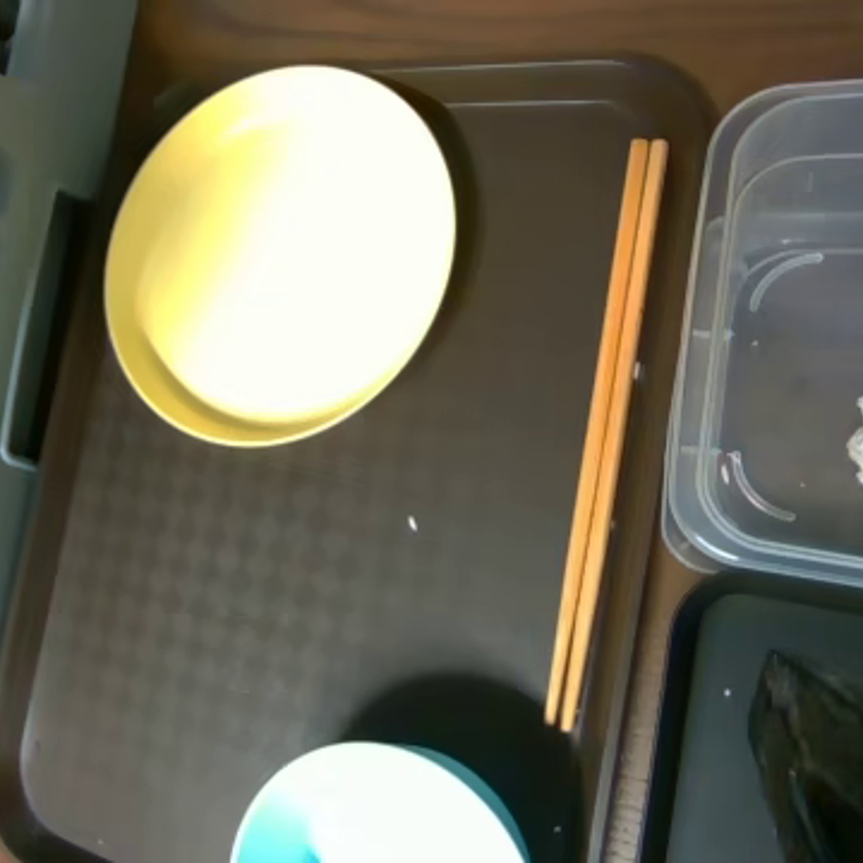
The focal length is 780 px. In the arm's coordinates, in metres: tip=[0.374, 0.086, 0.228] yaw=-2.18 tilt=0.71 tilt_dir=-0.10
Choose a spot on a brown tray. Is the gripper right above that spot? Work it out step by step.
Brown tray: at (281, 600)
Going straight down, the gripper lands at: (585, 615)
Offset right in the picture ≈ -0.135 m
Offset up in the picture ≈ 0.003 m
Picture right, in the arm's axes = (cos(yaw), sin(yaw)) = (cos(-2.18), sin(-2.18)) = (-0.572, -0.820)
Picture up, in the arm's axes = (-sin(yaw), cos(yaw)) = (0.820, -0.572)
Move = offset right × picture right + offset up × picture up = -0.135 × (-0.572, -0.820) + 0.003 × (0.820, -0.572) = (0.080, 0.109) m
Goal = tip + move = (0.374, 0.086) + (0.080, 0.109) = (0.454, 0.195) m
Length of the move = √(0.080² + 0.109²) = 0.135 m
Lined up (within 0.02 m)? 0.135 ≥ 0.02, so no
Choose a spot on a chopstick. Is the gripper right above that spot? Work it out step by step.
Chopstick: at (643, 236)
Going straight down, the gripper lands at: (585, 615)
Offset right in the picture ≈ 0.030 m
Offset up in the picture ≈ 0.151 m
Picture right, in the arm's axes = (cos(yaw), sin(yaw)) = (cos(-2.18), sin(-2.18)) = (-0.572, -0.820)
Picture up, in the arm's axes = (-sin(yaw), cos(yaw)) = (0.820, -0.572)
Move = offset right × picture right + offset up × picture up = 0.030 × (-0.572, -0.820) + 0.151 × (0.820, -0.572) = (0.107, -0.111) m
Goal = tip + move = (0.374, 0.086) + (0.107, -0.111) = (0.481, -0.025) m
Length of the move = √(0.107² + (-0.111)²) = 0.154 m
Lined up (within 0.02 m)? 0.154 ≥ 0.02, so no
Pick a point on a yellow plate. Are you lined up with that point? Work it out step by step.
Yellow plate: at (281, 248)
Going straight down, the gripper lands at: (585, 615)
Offset right in the picture ≈ -0.138 m
Offset up in the picture ≈ 0.173 m
Picture right, in the arm's axes = (cos(yaw), sin(yaw)) = (cos(-2.18), sin(-2.18)) = (-0.572, -0.820)
Picture up, in the arm's axes = (-sin(yaw), cos(yaw)) = (0.820, -0.572)
Move = offset right × picture right + offset up × picture up = -0.138 × (-0.572, -0.820) + 0.173 × (0.820, -0.572) = (0.221, 0.014) m
Goal = tip + move = (0.374, 0.086) + (0.221, 0.014) = (0.595, 0.100) m
Length of the move = √(0.221² + 0.014²) = 0.221 m
Lined up (within 0.02 m)? 0.221 ≥ 0.02, so no
